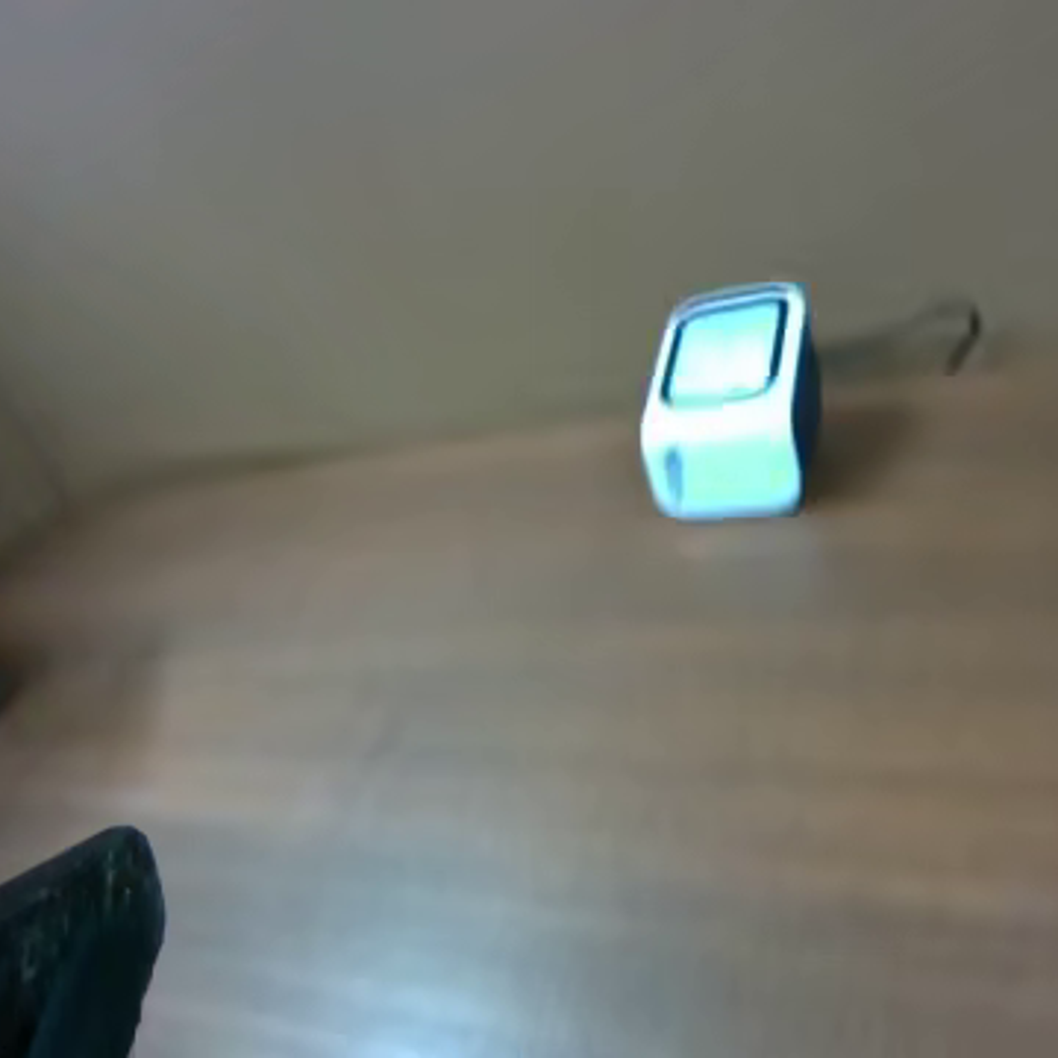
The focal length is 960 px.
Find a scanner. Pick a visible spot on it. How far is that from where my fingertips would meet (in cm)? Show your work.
Where the fingertips would meet: at (617, 877), depth ≈ 9.5 cm
Scanner: at (727, 404), depth ≈ 52.8 cm
Forward = object depth − fingertip depth = 52.8 − 9.5 = 43.3 cm
Right of the fingertips ≈ 6.0 cm
Down from the fingertips ≈ -10.3 cm
Distance = √(forward² + right² + down²) = √(43.3² + 6.0² + (-10.3)²) = 44.9 cm
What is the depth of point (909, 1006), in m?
0.289
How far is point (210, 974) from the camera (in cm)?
39.3
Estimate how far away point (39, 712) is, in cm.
64.2
